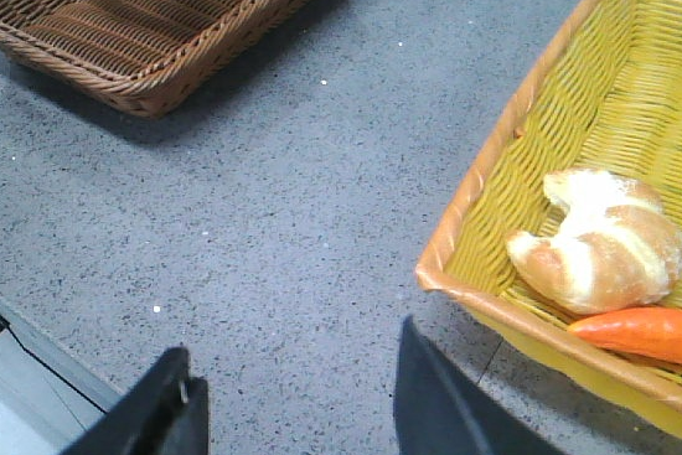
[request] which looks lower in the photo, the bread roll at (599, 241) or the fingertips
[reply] The fingertips
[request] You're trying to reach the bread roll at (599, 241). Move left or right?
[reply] Right
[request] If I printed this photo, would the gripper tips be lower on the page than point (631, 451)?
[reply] No
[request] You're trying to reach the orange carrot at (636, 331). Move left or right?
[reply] Right
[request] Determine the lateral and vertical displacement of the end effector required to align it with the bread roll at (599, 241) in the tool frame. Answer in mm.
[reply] Right 158 millimeters, down 51 millimeters
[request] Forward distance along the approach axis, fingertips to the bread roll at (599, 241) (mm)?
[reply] 198 millimeters
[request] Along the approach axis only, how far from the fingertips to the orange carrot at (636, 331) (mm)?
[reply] 170 millimeters
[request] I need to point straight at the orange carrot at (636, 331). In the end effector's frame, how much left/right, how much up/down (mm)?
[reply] Right 170 millimeters, down 88 millimeters
